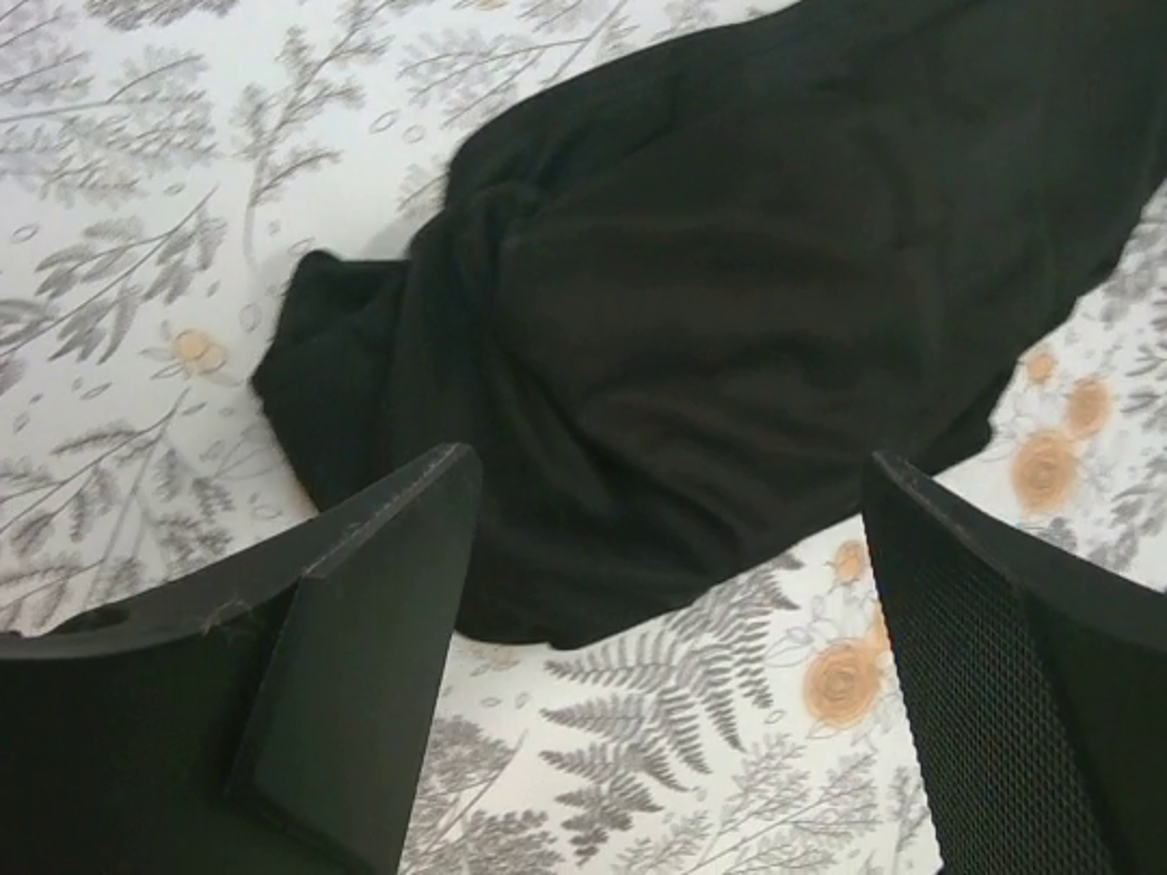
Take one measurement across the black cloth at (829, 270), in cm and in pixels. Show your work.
Actual size ≈ 21.2 cm
Edges: (705, 33), (934, 469)
Size in the image = sqrt((934 - 705)^2 + (469 - 33)^2) = 492 px
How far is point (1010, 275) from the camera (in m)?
0.385
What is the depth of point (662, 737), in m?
0.361
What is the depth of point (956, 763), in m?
0.098
